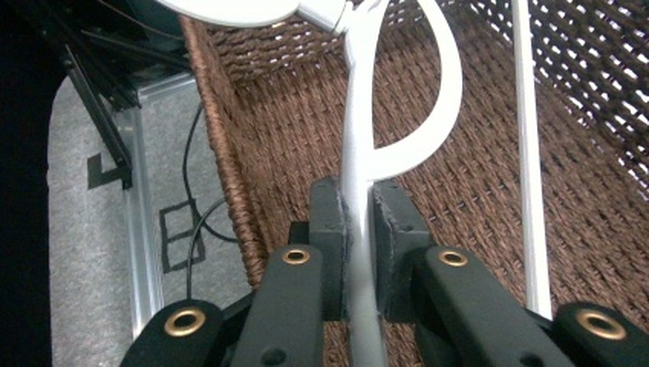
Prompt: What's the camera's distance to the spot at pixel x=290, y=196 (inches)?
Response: 10.2in.

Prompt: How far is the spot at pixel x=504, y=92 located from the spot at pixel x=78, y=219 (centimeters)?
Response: 126.8cm.

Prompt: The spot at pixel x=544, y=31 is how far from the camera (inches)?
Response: 10.6in.

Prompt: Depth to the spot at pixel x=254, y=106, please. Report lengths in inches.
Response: 11.7in.

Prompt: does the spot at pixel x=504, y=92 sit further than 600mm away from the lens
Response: No.

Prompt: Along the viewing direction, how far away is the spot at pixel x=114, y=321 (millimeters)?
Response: 937mm.

